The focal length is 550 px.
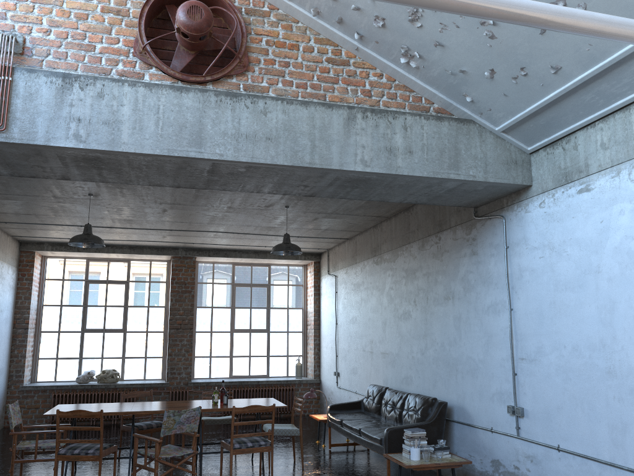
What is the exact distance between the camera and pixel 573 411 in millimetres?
5118

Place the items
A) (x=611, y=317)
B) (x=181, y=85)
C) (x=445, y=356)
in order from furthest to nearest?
(x=445, y=356) > (x=181, y=85) > (x=611, y=317)

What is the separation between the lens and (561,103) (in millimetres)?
5017

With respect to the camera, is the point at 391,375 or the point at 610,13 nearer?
the point at 610,13

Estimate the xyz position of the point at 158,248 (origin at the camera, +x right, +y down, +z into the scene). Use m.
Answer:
(-3.67, 0.24, 12.73)

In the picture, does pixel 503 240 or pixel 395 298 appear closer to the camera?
pixel 503 240

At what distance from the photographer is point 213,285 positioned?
13787mm

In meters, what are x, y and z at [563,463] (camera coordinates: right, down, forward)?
(2.34, 2.14, 5.21)

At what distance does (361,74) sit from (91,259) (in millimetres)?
9714

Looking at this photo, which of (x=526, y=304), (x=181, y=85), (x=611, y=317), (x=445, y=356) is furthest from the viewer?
(x=445, y=356)

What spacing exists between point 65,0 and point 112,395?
9268 millimetres

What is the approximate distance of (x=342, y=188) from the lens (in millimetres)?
5946

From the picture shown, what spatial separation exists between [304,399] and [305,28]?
9648mm

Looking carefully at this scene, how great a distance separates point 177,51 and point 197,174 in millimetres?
1181

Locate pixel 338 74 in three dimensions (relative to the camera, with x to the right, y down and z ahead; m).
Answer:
(0.22, -1.66, 5.57)

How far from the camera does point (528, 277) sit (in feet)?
19.2

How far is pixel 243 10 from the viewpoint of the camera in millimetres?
5410

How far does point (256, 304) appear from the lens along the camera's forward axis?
14.0m

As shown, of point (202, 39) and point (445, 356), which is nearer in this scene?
point (202, 39)

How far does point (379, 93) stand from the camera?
18.6 feet

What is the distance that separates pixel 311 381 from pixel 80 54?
9.88 m

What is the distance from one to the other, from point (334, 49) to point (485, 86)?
5.09 ft

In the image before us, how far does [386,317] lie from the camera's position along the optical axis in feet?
31.3
